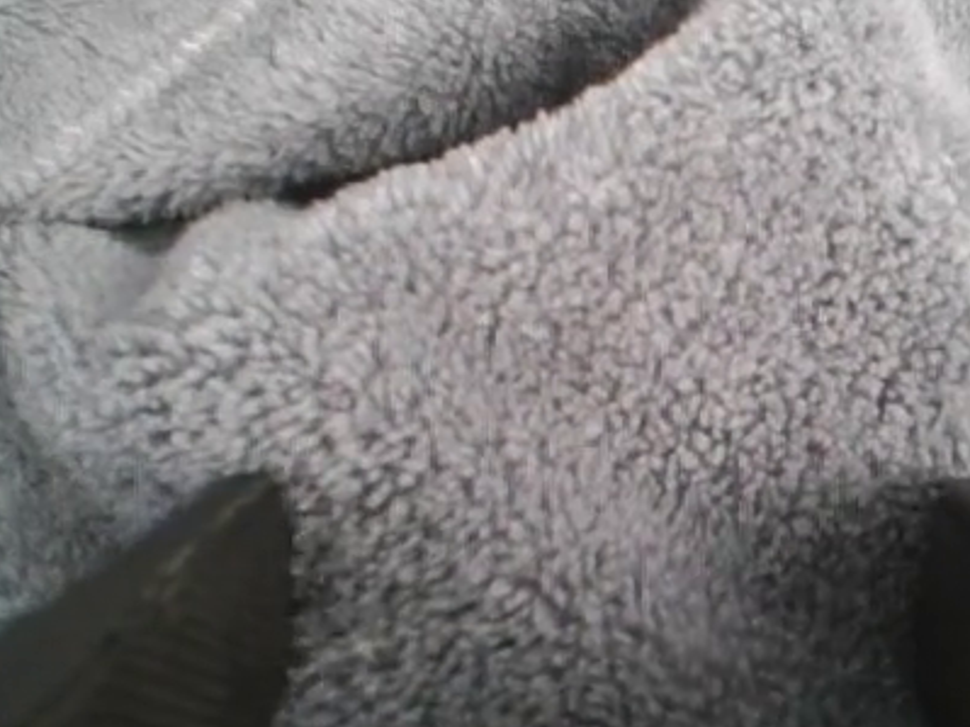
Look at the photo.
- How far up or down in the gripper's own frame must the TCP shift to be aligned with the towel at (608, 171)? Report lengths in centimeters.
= up: 4.2
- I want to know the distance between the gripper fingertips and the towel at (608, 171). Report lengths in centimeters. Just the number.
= 4.6
